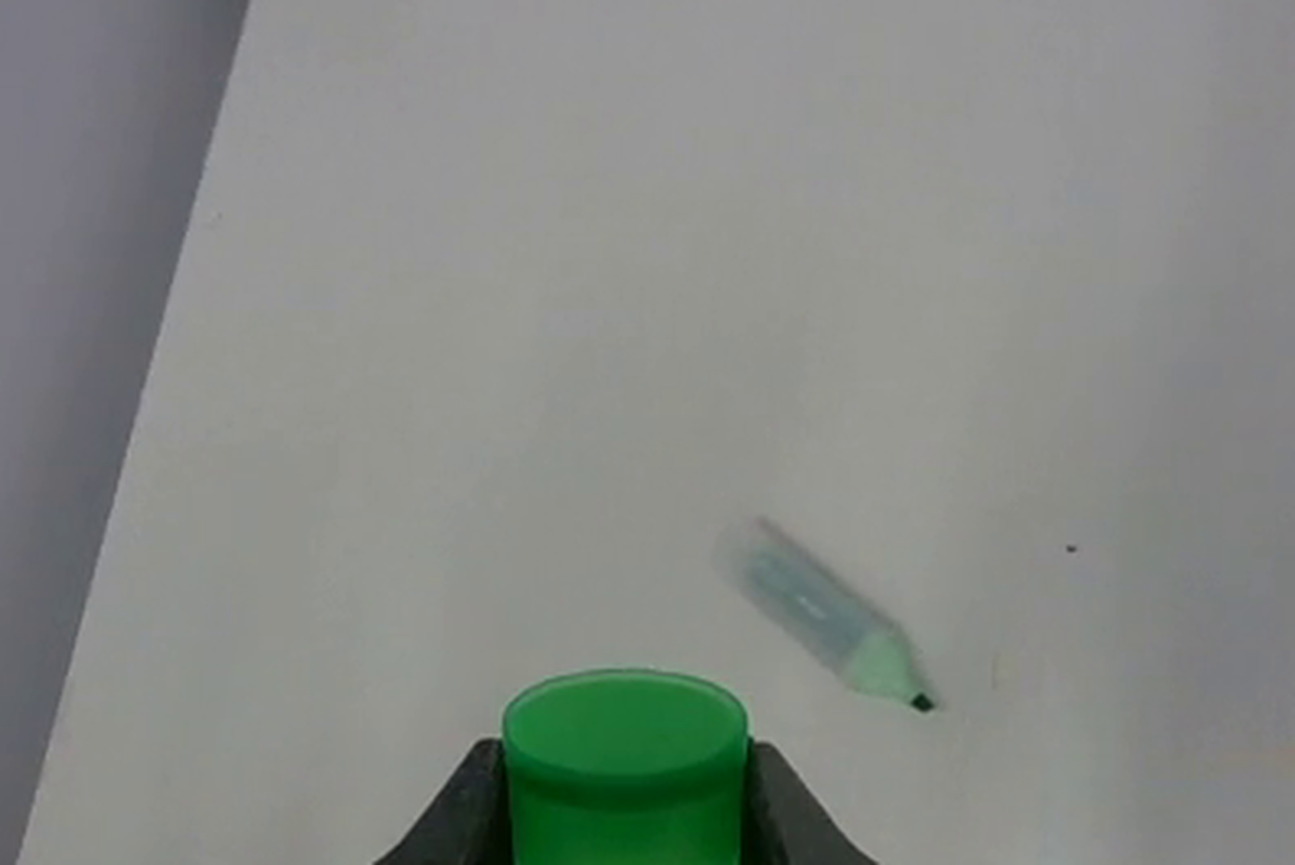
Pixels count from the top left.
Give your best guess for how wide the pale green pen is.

Approximately 2.7 centimetres

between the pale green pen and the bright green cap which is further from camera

The pale green pen

